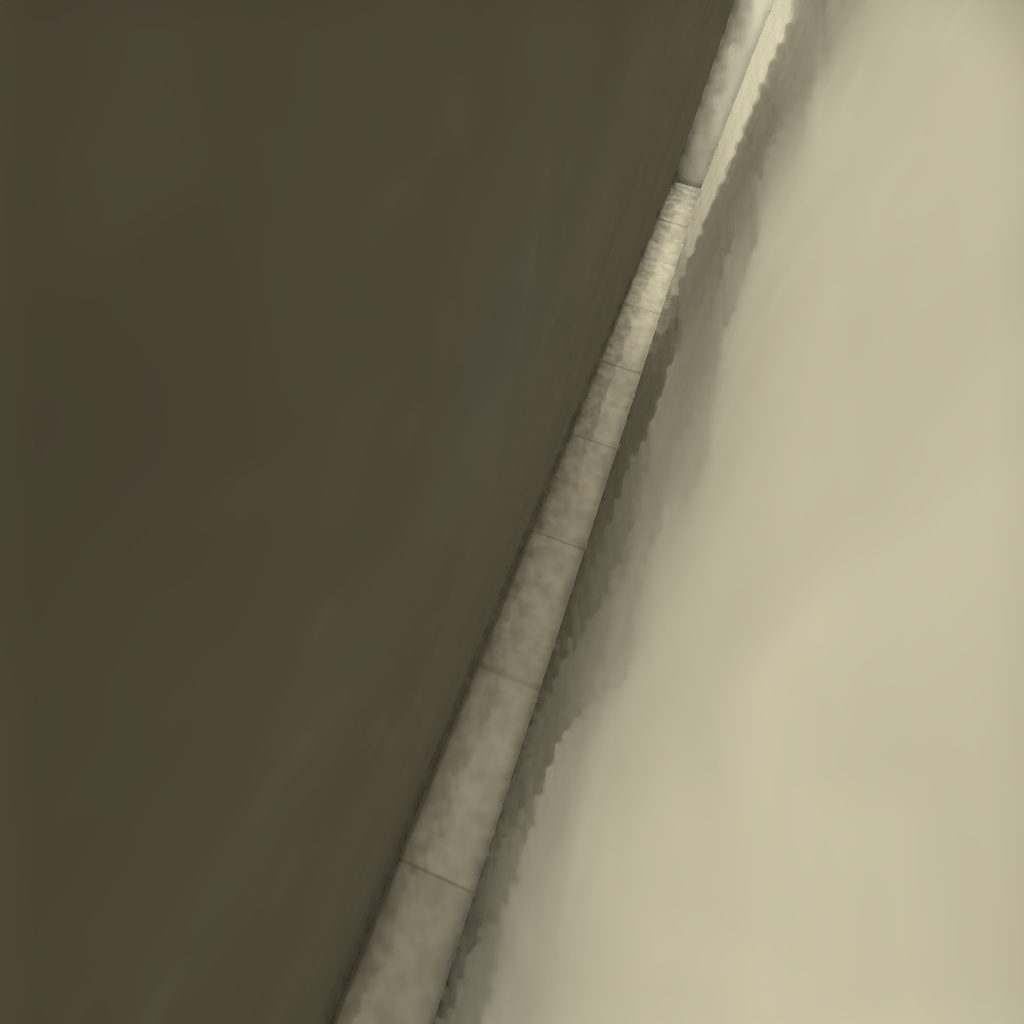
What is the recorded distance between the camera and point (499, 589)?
4.252 ft

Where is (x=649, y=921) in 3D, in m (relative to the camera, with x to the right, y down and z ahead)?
(0.065, 0.194, 0.233)

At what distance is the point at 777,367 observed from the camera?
0.342 meters

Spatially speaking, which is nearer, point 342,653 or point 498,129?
point 498,129

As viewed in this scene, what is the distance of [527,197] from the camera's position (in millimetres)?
333

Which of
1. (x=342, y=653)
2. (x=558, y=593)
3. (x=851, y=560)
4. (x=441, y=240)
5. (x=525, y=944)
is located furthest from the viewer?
(x=558, y=593)

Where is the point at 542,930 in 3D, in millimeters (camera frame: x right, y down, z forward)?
(26, 360, 423)

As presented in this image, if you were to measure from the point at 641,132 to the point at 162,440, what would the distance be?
95.9cm

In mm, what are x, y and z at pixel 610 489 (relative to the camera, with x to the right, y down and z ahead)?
(309, -70, 1540)

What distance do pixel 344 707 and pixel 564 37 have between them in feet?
1.458

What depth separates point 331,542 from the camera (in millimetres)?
229

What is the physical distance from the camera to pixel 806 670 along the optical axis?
0.182 metres

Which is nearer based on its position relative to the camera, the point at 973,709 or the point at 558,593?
the point at 973,709

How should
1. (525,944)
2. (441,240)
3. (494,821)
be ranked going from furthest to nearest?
(494,821) > (525,944) > (441,240)

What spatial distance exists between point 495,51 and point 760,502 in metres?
0.256

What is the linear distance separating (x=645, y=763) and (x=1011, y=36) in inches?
15.41

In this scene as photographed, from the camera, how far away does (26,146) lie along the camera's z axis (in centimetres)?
7.6

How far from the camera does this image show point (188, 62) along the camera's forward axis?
9.5 centimetres

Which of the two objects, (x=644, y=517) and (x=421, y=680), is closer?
(x=421, y=680)

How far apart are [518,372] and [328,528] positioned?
13.57 inches

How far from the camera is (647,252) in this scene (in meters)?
2.852

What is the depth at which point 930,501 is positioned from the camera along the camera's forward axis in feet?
0.492

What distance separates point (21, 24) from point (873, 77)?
513 mm
